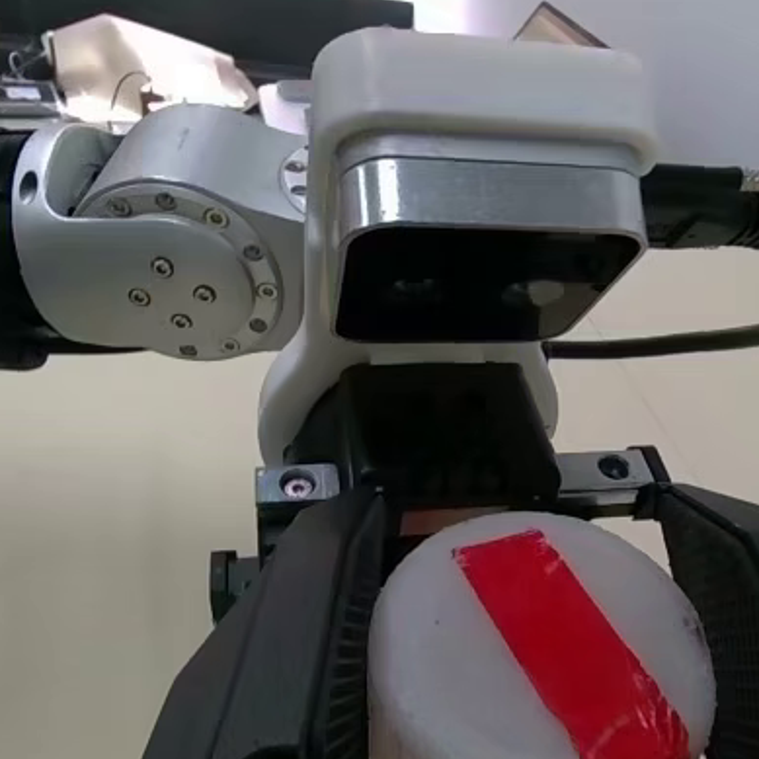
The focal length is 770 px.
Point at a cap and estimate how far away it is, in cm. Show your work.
Position in the image: (539, 713)
Endpoints: (369, 709), (715, 709)
Span in pixels = 715 - 369 = 346 px
True span: about 3.4 cm
Depth = focal length * true span / span in pixels = 770 * 3.4 / 346 = 7.6 cm
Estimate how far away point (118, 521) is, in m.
0.32
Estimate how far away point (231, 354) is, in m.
0.22
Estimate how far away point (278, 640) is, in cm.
6.9
